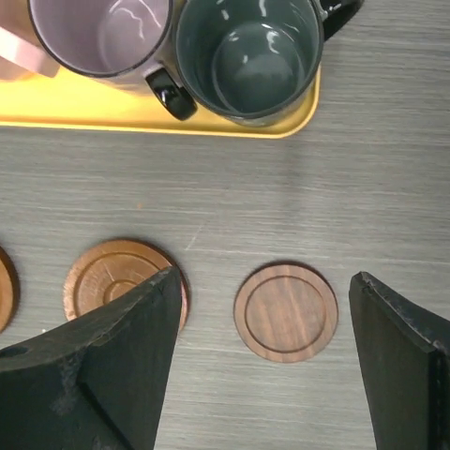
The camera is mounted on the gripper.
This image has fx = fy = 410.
Should the TCP slide left or right to align with the darker brown coaster at [284, 307]?
Right.
Can you see if the dark green cup at [248, 41] is left of the fingertips?
Yes.
What's the distance to the darker brown coaster at [284, 307] from the camera position? A rough figure will do.
About 0.35 m.
